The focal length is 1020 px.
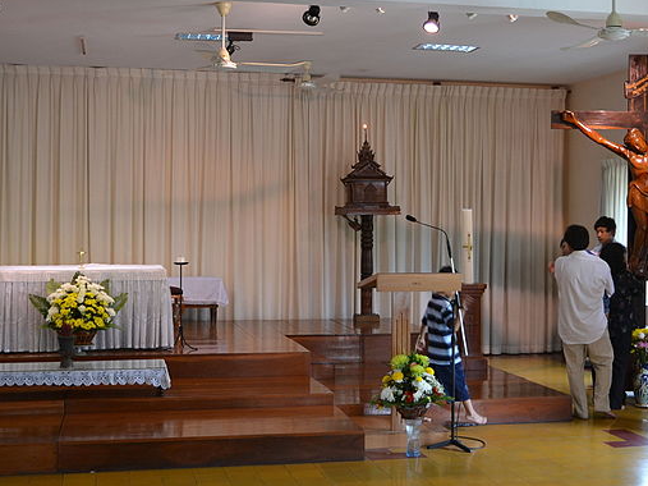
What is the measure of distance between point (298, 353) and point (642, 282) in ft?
10.8

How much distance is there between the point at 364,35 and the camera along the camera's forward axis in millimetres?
10112

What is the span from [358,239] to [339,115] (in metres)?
1.58

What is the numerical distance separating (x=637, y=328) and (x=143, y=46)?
5.81 meters

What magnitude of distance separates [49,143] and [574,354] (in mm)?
6677

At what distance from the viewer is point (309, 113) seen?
1276cm

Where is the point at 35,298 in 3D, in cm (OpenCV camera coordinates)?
(-246, 47, 884)

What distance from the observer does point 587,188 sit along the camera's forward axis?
12.9 m

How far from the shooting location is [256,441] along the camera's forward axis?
7.40m

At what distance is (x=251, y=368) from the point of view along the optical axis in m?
9.09

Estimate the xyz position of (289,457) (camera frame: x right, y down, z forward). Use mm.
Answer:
(-247, 1544, 7428)

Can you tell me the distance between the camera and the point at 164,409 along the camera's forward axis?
821cm

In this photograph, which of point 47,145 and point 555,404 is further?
point 47,145

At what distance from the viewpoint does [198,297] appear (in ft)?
38.5

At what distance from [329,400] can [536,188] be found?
591 centimetres

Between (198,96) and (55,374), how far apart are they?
523cm

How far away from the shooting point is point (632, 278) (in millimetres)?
9468

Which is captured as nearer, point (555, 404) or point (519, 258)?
point (555, 404)

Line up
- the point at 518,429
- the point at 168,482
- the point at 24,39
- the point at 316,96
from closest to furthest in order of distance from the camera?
the point at 168,482, the point at 518,429, the point at 24,39, the point at 316,96

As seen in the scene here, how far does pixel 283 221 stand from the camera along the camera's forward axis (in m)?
12.7

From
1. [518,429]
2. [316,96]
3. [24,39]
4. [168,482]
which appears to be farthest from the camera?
[316,96]

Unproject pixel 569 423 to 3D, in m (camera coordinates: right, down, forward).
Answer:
(2.13, 1.57, 8.82)

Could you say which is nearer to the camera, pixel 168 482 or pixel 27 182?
pixel 168 482
